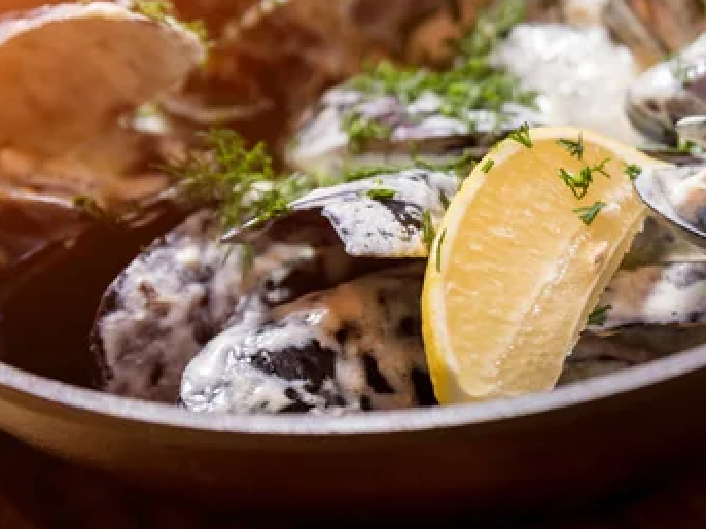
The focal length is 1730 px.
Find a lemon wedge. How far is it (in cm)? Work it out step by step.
Location: (525, 260)
Endpoints: (447, 402), (595, 132)
Size in pixels = sqrt((595 - 447)^2 + (402 - 132)^2) = 308 px
Actual size ≈ 5.2 cm
Depth = focal length * actual size / size in pixels = 1730 * 5.2 / 308 = 29.2 cm
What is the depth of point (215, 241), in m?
0.33
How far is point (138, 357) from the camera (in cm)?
31.7
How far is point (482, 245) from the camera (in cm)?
29.3
